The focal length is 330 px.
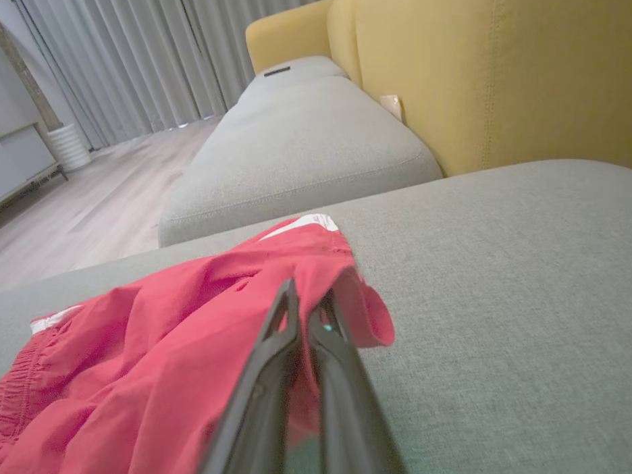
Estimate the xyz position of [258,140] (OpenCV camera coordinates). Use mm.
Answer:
(-134, -223, 787)

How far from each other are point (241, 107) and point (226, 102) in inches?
100.35

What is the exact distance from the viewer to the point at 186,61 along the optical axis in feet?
10.931

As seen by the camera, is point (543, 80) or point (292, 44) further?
point (292, 44)

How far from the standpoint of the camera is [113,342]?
0.240 metres

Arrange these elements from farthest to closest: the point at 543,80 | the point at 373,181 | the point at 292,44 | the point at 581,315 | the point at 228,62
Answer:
1. the point at 228,62
2. the point at 292,44
3. the point at 373,181
4. the point at 543,80
5. the point at 581,315

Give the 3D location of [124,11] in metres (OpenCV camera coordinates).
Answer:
(-1.764, -2.086, 3.070)

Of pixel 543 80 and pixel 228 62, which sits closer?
pixel 543 80

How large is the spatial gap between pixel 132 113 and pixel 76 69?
2.025 feet

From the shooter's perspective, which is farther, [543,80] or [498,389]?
[543,80]

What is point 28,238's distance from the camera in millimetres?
1748

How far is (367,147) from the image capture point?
0.636 metres

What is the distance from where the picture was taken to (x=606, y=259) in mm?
246

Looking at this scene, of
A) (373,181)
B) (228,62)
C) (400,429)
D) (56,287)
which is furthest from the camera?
(228,62)

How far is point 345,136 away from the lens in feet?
2.272

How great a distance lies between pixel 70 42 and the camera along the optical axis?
123.31 inches

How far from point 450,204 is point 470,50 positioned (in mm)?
272

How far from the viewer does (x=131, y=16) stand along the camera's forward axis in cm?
309.5

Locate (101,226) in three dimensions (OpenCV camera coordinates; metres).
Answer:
(-1.073, -0.054, 1.615)

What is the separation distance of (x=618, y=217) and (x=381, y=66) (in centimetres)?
89.7

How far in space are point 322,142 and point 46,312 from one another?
539 mm

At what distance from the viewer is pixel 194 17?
316.1 cm

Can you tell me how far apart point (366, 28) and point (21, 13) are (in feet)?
11.850
